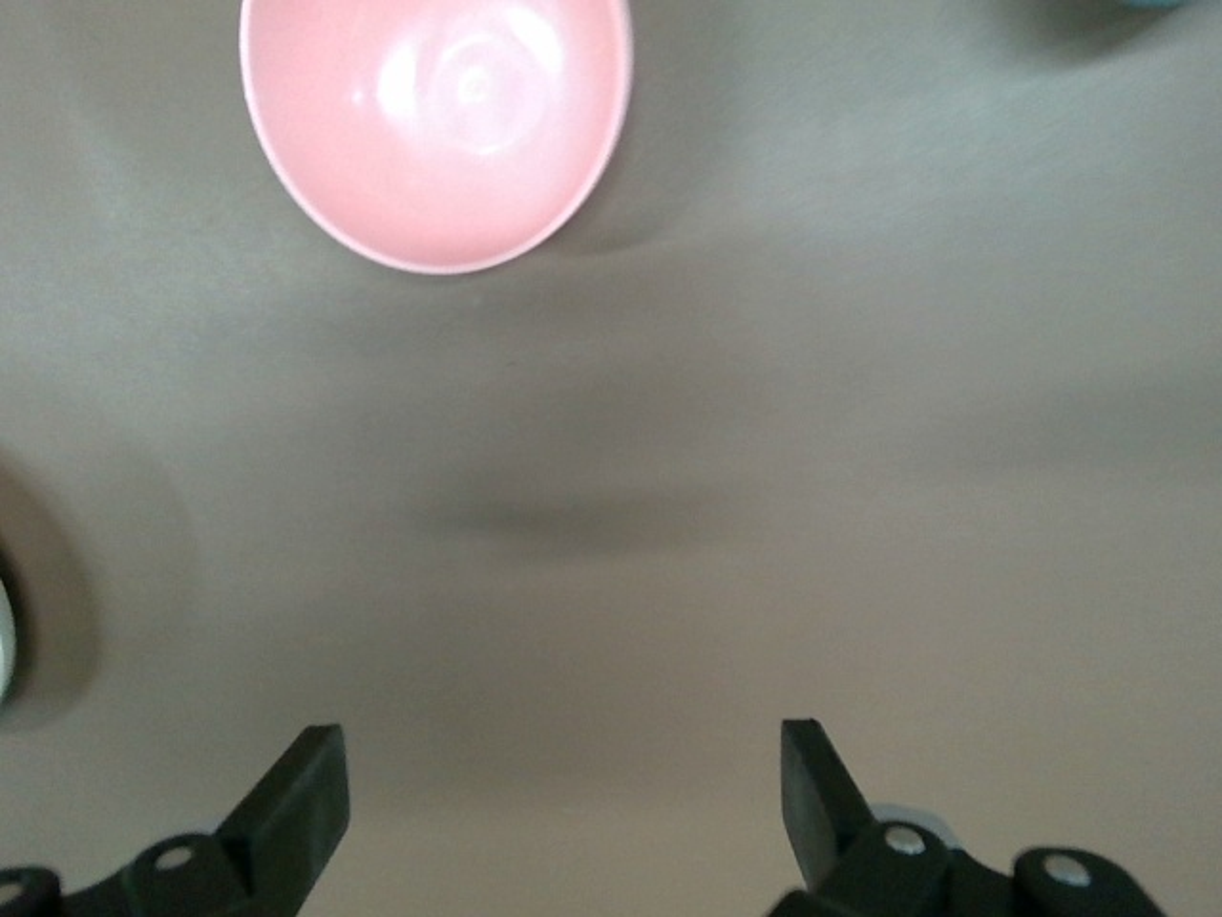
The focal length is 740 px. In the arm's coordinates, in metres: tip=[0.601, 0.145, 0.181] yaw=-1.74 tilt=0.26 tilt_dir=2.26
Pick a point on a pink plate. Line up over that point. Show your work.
Pink plate: pixel (440, 132)
Where the gripper would land: (657, 471)
Error right in the picture ≈ -0.086 m
Error up in the picture ≈ 0.142 m
Picture right, in the arm's axes = (cos(yaw), sin(yaw)) = (cos(-1.74), sin(-1.74)) = (-0.168, -0.986)
Picture up, in the arm's axes = (-sin(yaw), cos(yaw)) = (0.986, -0.168)
Move = error right * picture right + error up * picture up = -0.086 * (-0.168, -0.986) + 0.142 * (0.986, -0.168) = (0.154, 0.061) m
New position = tip + move = (0.601, 0.145) + (0.154, 0.061) = (0.755, 0.206) m
Distance to move = sqrt(0.154^2 + 0.061^2) = 0.166 m
Lined up to begin with (within 0.02 m)? 0.166 >= 0.02, so no
